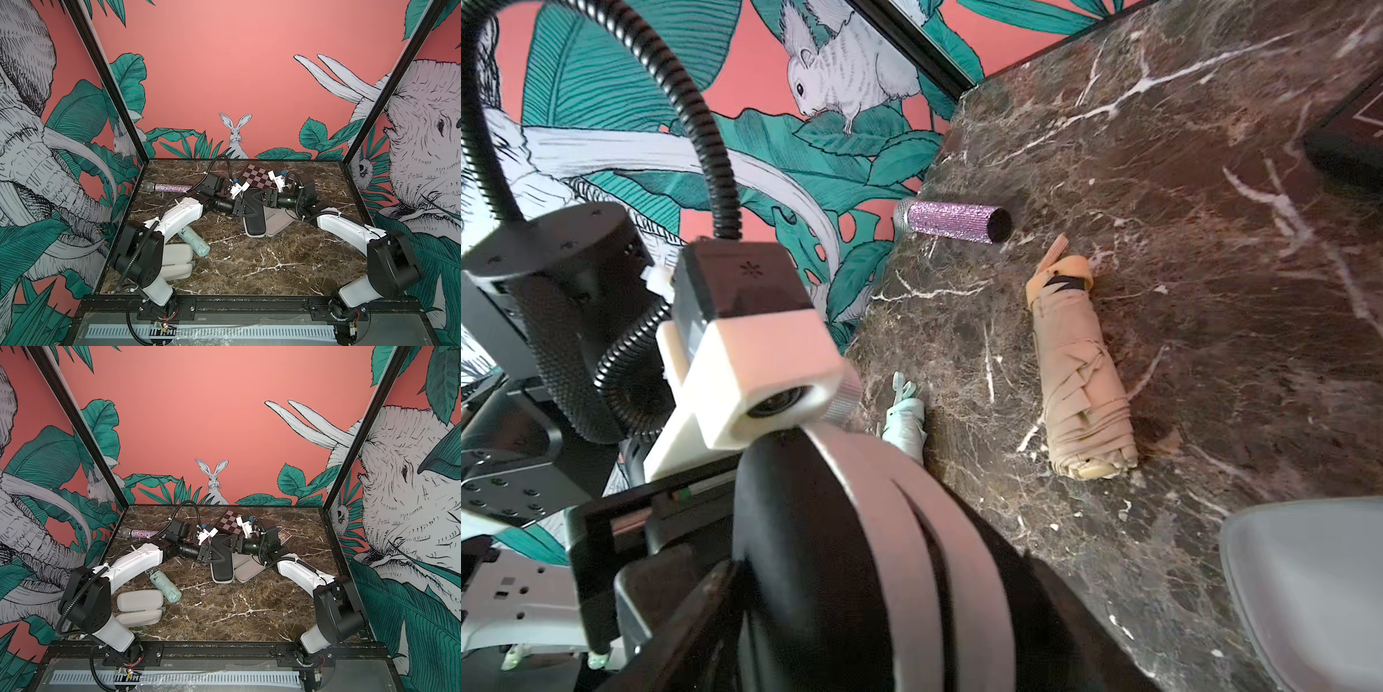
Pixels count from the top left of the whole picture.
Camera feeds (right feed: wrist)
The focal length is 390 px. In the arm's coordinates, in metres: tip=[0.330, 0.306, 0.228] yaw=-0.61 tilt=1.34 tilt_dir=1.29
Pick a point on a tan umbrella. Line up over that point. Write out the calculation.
Tan umbrella: pixel (1081, 371)
Where the gripper would land: (1229, 650)
Gap right in the picture: about 0.000 m
Gap up in the picture: about 0.141 m
Picture right, in the arm's axes = (cos(yaw), sin(yaw)) = (cos(-0.61), sin(-0.61)) = (0.820, -0.573)
Picture up, in the arm's axes = (-sin(yaw), cos(yaw)) = (0.573, 0.820)
Move = gap right * picture right + gap up * picture up = 0.000 * (0.820, -0.573) + 0.141 * (0.573, 0.820) = (0.081, 0.116) m
Target = tip + move = (0.330, 0.306) + (0.081, 0.116) = (0.411, 0.422) m
Length of the move = sqrt(0.081^2 + 0.116^2) = 0.141 m
Lined up before the move (within 0.02 m)? 0.141 >= 0.02, so no
